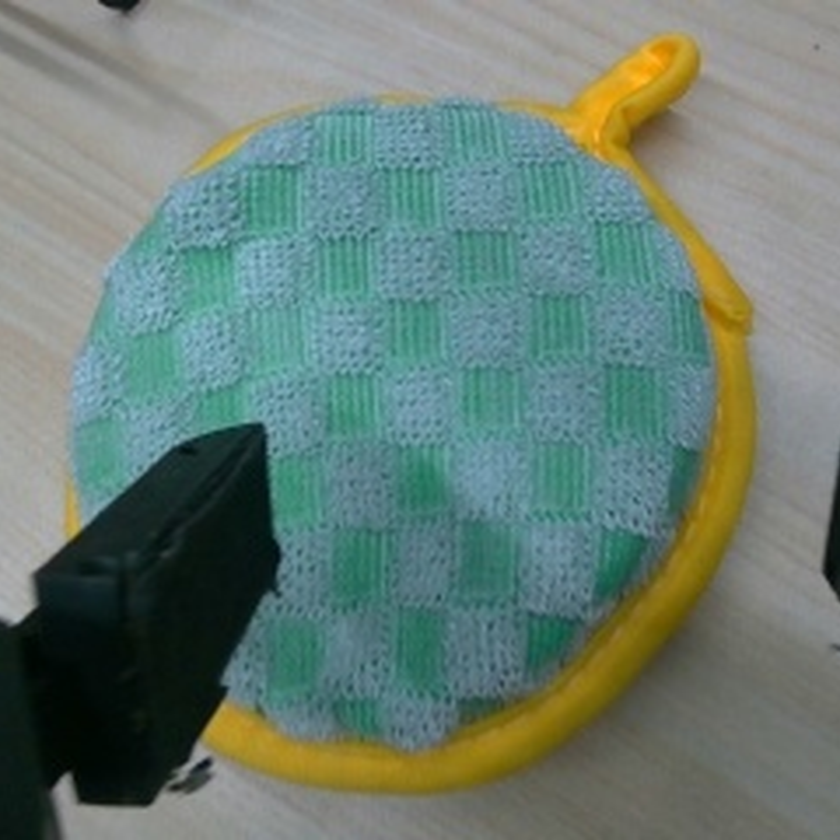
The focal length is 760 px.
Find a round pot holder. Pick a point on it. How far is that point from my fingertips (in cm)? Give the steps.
Where the fingertips would meet: at (545, 463), depth ≈ 11.2 cm
Round pot holder: at (411, 386), depth ≈ 11.3 cm
Ahead = object depth − fingertip depth = 11.3 − 11.2 = 0.1 cm
Right of the fingertips ≈ -2.0 cm
Down from the fingertips ≈ -1.1 cm
Distance = √(ahead² + right² + down²) = √(0.1² + (-2.0)² + (-1.1)²) = 2.3 cm
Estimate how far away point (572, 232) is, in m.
0.118
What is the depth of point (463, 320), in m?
0.115
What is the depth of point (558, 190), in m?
0.120
